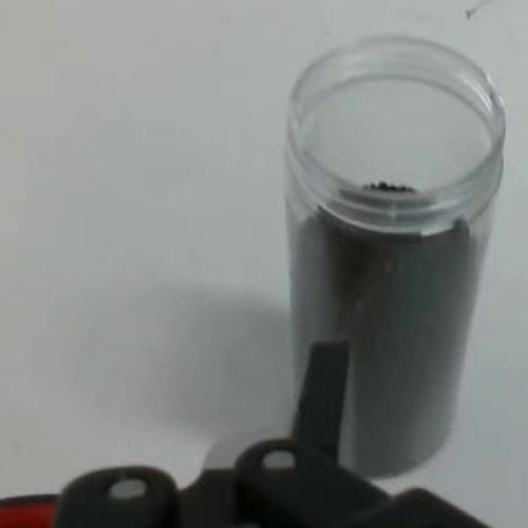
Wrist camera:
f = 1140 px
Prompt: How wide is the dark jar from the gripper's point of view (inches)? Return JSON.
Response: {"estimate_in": 2.4}

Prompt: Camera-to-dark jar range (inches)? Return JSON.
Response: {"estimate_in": 12.9}

